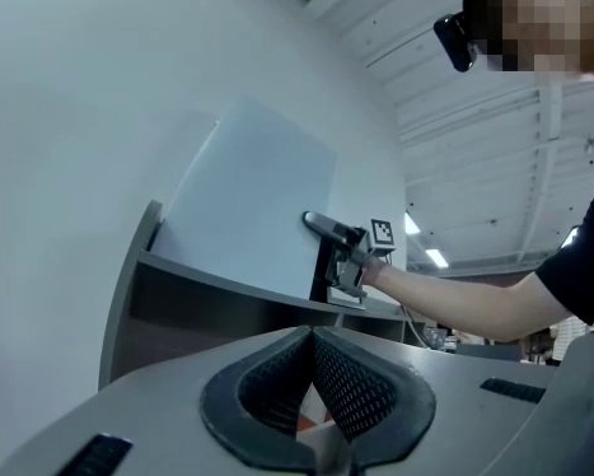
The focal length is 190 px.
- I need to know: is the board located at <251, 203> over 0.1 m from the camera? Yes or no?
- yes
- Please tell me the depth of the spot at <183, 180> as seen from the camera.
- 23.7 cm
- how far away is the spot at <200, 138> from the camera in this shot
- 33.1 cm
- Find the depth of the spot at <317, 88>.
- 61.5 cm
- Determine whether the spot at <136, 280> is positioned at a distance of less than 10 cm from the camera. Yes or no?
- no
